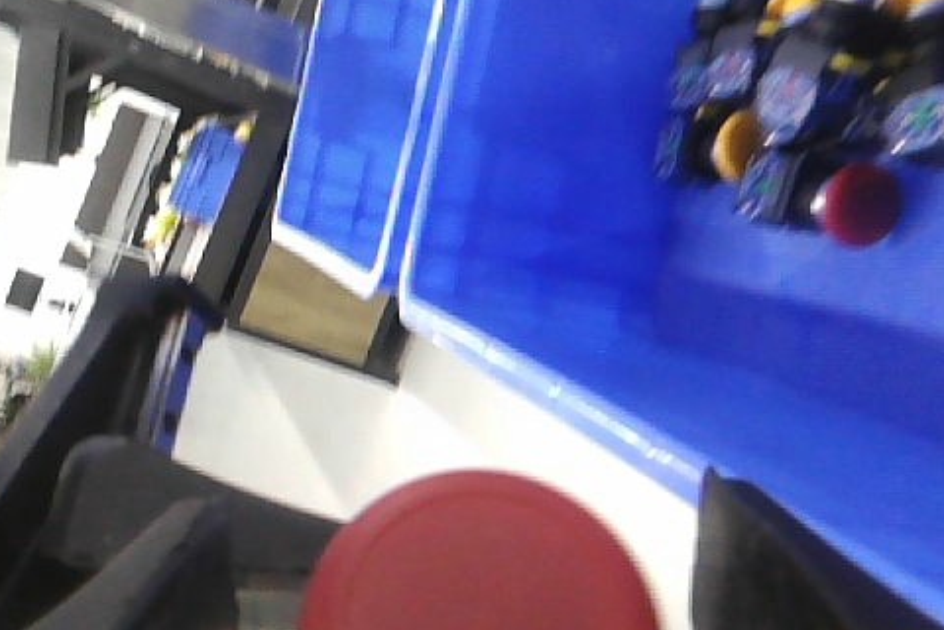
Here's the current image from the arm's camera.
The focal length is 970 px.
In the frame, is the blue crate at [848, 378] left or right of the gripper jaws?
right
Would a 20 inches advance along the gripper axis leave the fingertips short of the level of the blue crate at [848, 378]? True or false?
False.
